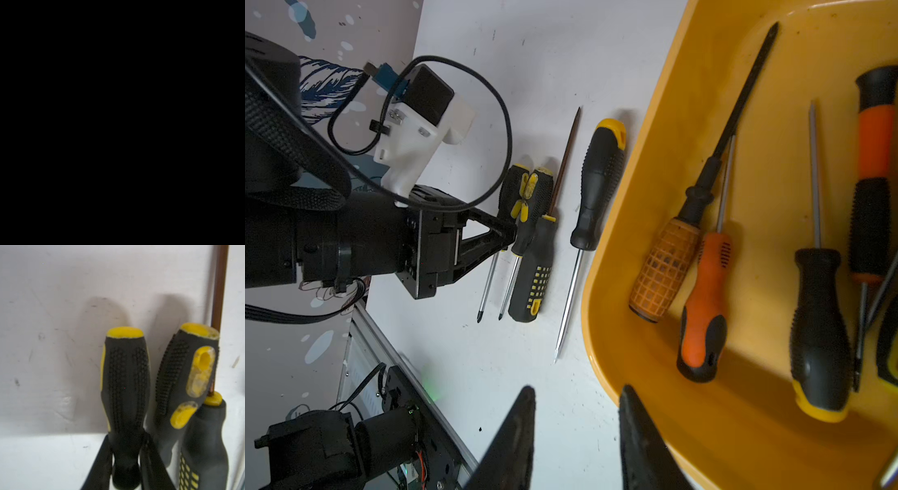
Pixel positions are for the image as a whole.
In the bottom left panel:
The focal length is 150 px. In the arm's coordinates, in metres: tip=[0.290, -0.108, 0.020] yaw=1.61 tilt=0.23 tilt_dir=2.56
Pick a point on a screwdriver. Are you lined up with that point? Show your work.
Screwdriver: pixel (125, 379)
Where the gripper would land: (126, 439)
Gap right in the picture ≈ -0.003 m
Gap up in the picture ≈ 0.046 m
Picture right, in the arm's axes = (cos(yaw), sin(yaw)) = (cos(1.61), sin(1.61)) = (-0.039, 0.999)
Picture up, in the arm's axes = (-sin(yaw), cos(yaw)) = (-0.999, -0.039)
Move = gap right * picture right + gap up * picture up = -0.003 * (-0.039, 0.999) + 0.046 * (-0.999, -0.039) = (-0.046, -0.005) m
New position = tip + move = (0.290, -0.108) + (-0.046, -0.005) = (0.244, -0.113) m
Length of the move = sqrt((-0.046)^2 + (-0.005)^2) = 0.046 m
Lined up (within 0.02 m)? 0.046 >= 0.02, so no
